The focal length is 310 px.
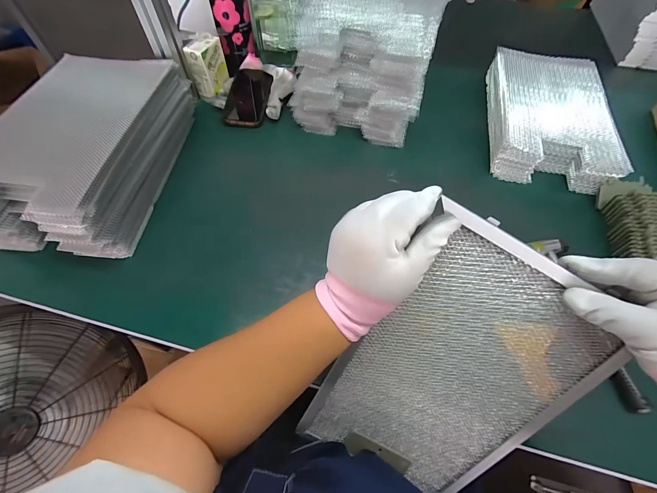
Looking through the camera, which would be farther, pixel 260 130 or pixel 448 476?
pixel 260 130

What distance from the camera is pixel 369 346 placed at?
338 millimetres

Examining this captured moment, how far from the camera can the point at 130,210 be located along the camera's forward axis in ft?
1.555

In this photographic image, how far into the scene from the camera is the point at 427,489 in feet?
1.291

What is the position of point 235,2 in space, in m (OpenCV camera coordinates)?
(-0.178, -0.466, 0.595)

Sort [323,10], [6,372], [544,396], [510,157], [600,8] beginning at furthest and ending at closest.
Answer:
[600,8] > [6,372] > [510,157] > [323,10] > [544,396]

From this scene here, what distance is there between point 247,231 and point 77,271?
254 millimetres

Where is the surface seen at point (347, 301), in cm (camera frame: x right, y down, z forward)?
(1.5, 4.5, 25.6)

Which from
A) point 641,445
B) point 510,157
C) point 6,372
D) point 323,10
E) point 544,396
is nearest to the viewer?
point 544,396

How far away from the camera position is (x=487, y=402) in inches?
12.78

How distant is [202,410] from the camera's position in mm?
249

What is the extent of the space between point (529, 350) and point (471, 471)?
181mm

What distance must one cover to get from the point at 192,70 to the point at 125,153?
0.266 m

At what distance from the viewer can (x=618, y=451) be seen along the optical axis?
0.377m

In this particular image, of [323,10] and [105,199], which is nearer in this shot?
[105,199]

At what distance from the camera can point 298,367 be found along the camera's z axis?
11.26 inches

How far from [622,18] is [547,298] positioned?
3.049 ft

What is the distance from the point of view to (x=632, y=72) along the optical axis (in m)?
0.741

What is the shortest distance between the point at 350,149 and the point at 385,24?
21.2cm

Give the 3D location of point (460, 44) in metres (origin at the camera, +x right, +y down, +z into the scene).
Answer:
(0.418, -0.639, 0.987)

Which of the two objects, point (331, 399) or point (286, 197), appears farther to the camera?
point (286, 197)

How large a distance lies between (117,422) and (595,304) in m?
0.373

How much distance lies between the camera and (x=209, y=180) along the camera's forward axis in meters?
0.544
